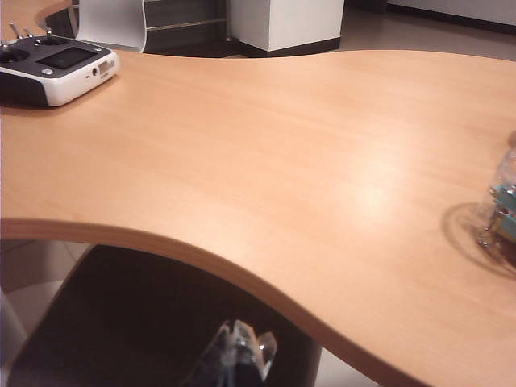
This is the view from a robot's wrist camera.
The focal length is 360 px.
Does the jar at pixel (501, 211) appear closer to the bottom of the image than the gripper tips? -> no
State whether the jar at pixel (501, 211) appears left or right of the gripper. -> right
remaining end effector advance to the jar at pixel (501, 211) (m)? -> 0.192
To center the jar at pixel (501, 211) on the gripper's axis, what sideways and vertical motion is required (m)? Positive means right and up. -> [0.200, -0.078]
